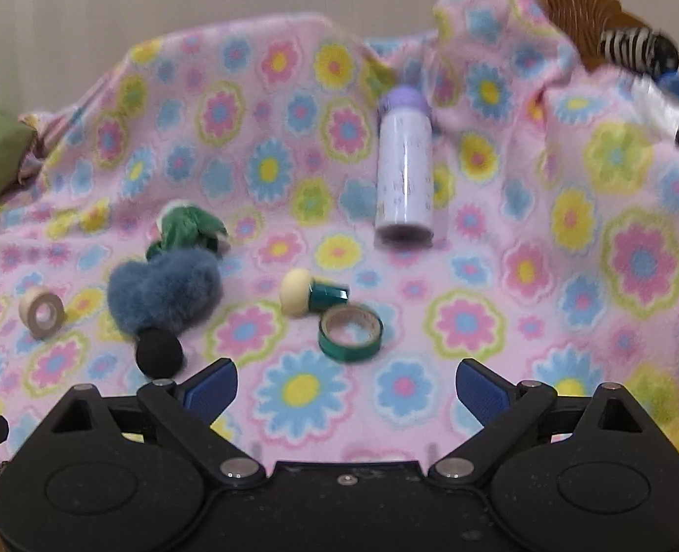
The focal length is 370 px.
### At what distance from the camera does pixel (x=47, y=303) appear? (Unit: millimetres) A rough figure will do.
277

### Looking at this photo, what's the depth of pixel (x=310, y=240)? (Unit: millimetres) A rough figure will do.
413

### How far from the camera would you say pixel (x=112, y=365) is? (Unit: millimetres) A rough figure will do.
258

